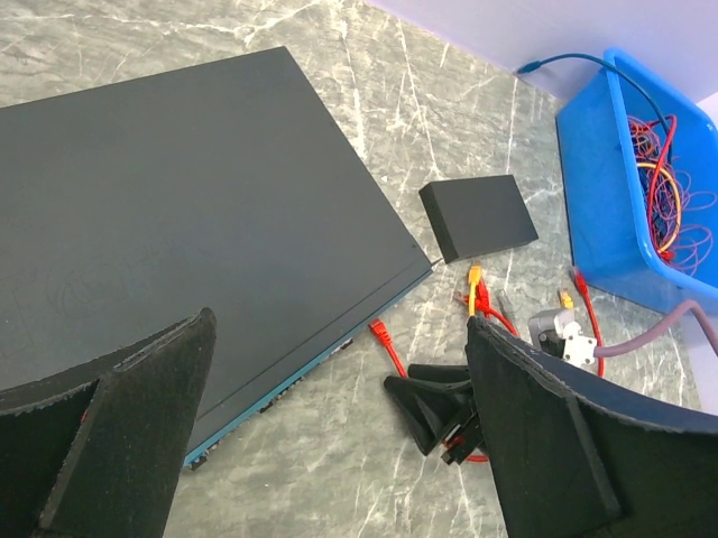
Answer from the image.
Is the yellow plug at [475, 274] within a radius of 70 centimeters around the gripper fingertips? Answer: Yes.
